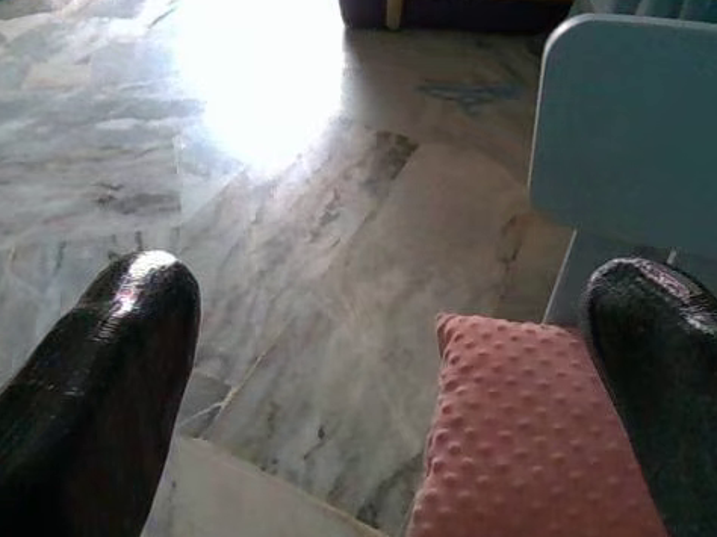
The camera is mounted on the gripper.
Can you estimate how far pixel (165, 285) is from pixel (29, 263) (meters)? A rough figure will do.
Roughly 1.22 meters
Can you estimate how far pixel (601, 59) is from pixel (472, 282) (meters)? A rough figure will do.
Roughly 0.70 meters
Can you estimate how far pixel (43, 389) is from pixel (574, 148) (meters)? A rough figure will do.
Roughly 0.54 meters
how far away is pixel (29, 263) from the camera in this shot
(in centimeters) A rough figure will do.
Roughly 116 centimeters
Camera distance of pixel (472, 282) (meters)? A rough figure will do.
Roughly 1.17 meters
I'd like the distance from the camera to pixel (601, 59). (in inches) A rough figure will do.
Roughly 20 inches
